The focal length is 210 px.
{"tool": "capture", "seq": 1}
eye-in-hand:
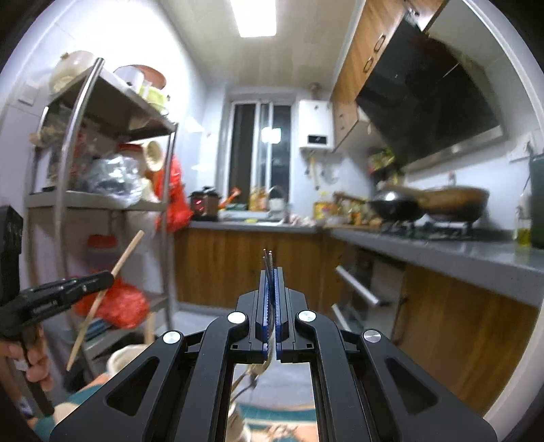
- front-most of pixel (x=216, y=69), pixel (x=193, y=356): pixel (x=193, y=356)
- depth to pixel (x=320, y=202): 1.94 metres
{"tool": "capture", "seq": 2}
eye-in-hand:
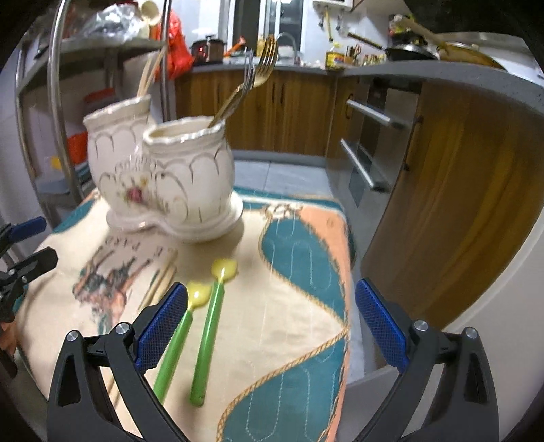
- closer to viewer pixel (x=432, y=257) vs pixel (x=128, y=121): pixel (x=128, y=121)
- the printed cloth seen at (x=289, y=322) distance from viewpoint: 0.15 metres
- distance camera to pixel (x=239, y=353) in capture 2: 0.13 metres
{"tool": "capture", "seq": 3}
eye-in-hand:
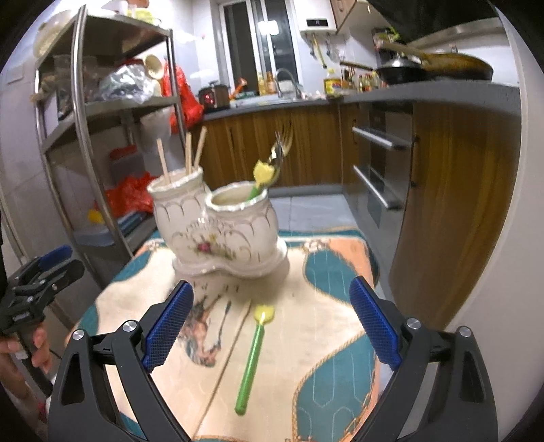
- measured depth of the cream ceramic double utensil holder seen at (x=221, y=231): 0.25 metres
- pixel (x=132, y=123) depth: 0.86 metres
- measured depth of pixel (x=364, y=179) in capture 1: 1.78 metres
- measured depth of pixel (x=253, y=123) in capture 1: 2.23 metres
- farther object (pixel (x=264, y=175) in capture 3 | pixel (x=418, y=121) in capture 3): pixel (x=418, y=121) in capture 3
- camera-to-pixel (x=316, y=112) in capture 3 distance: 1.36 metres
